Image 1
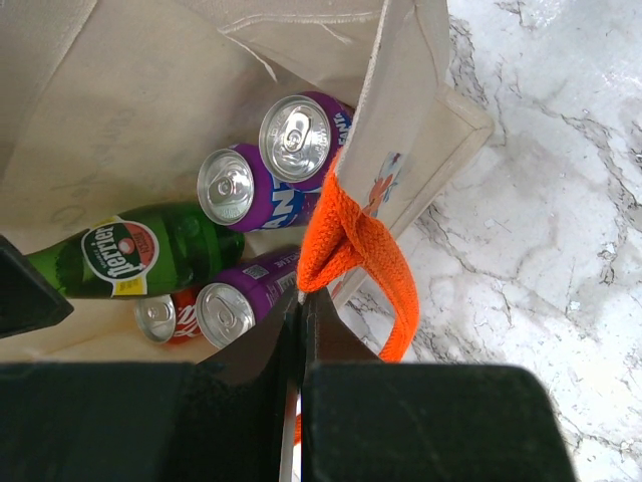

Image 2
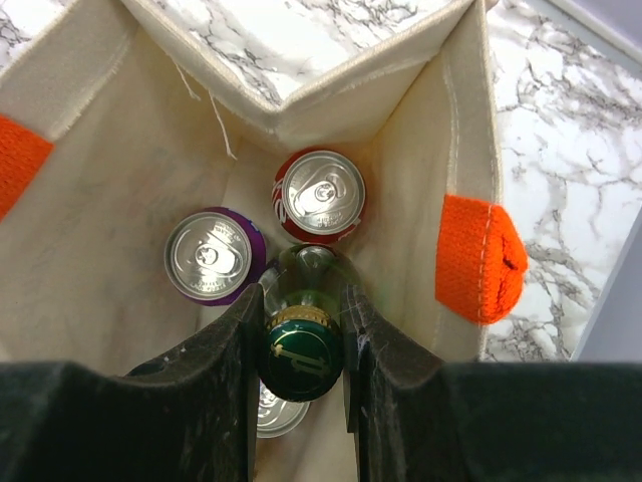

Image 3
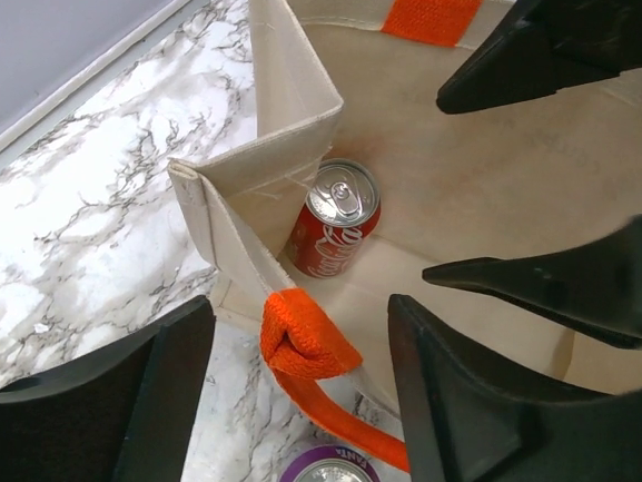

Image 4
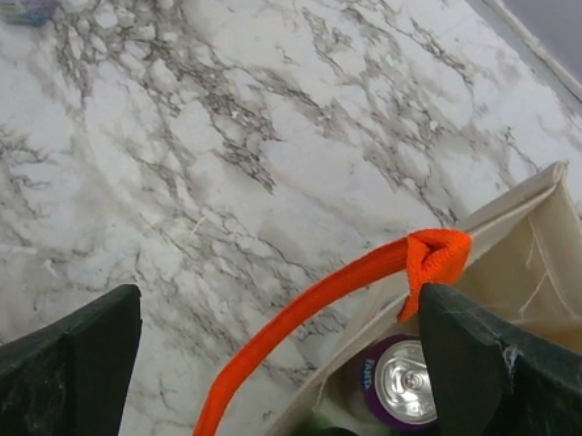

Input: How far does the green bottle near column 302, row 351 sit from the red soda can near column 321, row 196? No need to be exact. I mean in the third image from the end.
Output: approximately 176mm
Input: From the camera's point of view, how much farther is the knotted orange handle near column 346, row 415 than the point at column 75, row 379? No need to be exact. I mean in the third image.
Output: approximately 167mm
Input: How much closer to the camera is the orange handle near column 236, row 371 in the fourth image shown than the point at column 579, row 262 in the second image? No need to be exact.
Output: 93mm
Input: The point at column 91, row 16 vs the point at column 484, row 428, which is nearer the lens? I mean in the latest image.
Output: the point at column 484, row 428
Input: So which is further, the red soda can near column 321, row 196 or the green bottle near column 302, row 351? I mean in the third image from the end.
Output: the red soda can
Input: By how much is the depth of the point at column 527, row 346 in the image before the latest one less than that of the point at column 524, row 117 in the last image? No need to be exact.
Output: 159mm
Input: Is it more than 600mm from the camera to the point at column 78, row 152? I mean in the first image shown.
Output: no
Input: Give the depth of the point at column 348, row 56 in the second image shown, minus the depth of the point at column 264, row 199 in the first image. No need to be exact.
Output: 101mm
